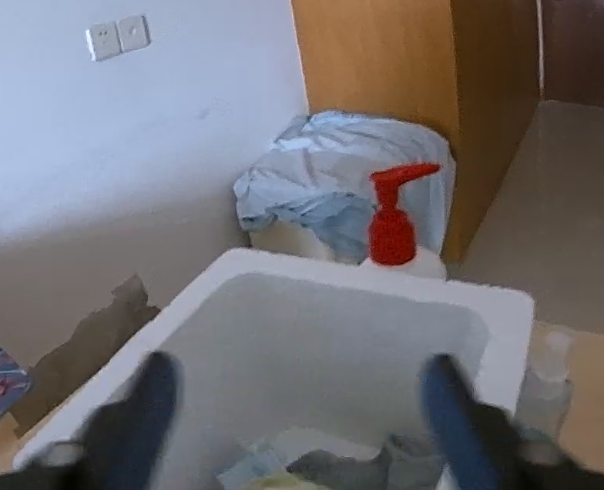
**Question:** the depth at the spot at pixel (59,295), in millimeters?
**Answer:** Looking through the camera, the spot at pixel (59,295) is about 1037 millimetres away.

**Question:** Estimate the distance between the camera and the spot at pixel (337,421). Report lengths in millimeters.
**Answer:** The estimated depth of the spot at pixel (337,421) from the camera is 285 millimetres.

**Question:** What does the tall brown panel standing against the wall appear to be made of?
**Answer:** It appears to be made of wood.

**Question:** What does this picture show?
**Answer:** A gripper's blurry fingers are over an open white box with some cloth-like items inside, with a red-topped pump bottle behind it and a bag-lined bin near a wooden panel.

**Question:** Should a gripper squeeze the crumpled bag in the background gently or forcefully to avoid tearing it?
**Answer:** Gently

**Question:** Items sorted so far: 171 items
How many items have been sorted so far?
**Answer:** So far, 171 items have been sorted.

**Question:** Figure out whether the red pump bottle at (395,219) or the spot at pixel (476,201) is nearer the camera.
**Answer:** In the depth comparison of the spot at pixel (476,201) and the red pump bottle at (395,219), the closer one is the red pump bottle at (395,219).

